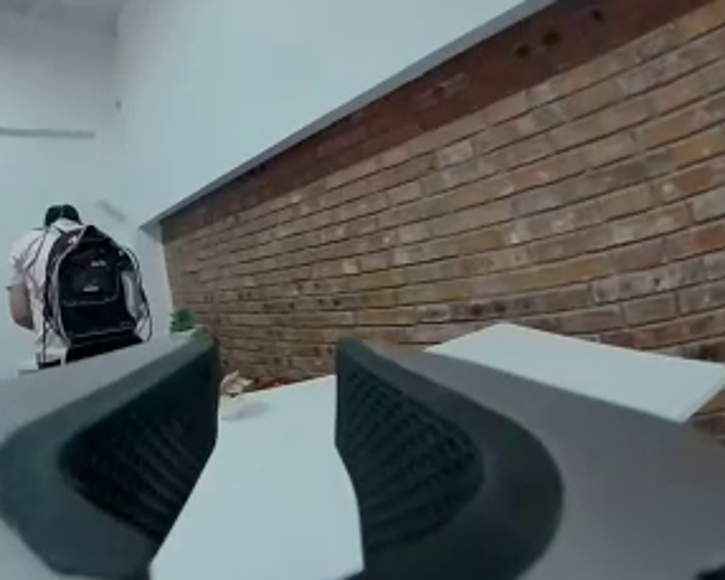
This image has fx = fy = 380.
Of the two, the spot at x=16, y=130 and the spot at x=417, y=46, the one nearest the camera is the spot at x=417, y=46.
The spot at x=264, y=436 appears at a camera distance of 0.7 meters.
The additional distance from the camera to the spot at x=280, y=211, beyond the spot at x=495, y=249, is 0.5 meters.
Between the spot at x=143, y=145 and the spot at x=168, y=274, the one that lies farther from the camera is the spot at x=168, y=274.
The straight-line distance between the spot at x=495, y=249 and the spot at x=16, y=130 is 2.7 meters.
